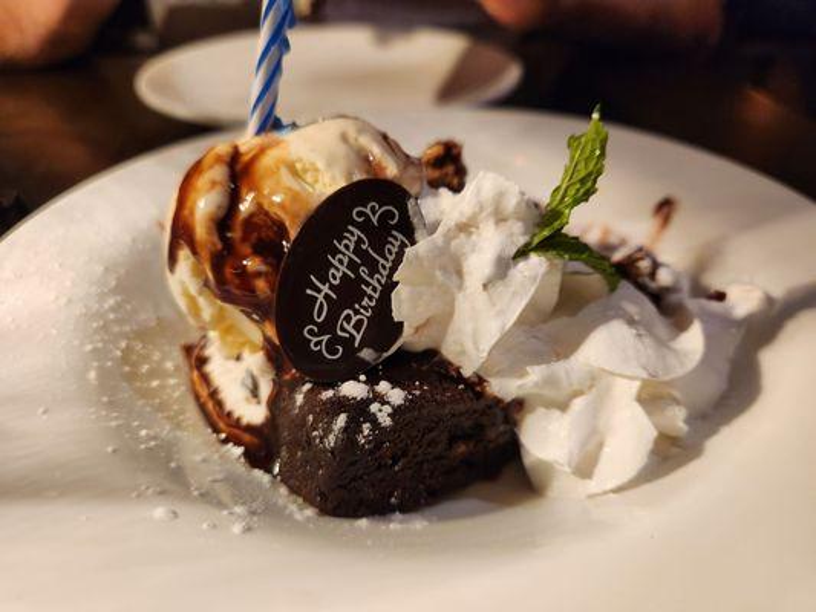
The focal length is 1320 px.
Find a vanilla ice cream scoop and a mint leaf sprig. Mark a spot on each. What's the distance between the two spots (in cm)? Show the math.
Vanilla ice cream scoop: pixel (262, 216), depth ≈ 32.2 cm
Mint leaf sprig: pixel (571, 199), depth ≈ 32.2 cm
Gap across the image ≈ 7.6 cm
Depth gap = 32.2 - 32.2 = 0.0 cm
Straight-line distance = √(gap across the image² + depth gap²) = √(7.6² + 0.0²) = 7.6 cm
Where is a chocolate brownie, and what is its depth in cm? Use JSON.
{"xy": [377, 433], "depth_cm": 30.9}
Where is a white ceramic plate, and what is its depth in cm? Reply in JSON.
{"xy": [328, 72], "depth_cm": 54.8}
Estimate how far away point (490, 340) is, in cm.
31.3
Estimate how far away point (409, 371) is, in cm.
32.0
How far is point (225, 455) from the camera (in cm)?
32.8
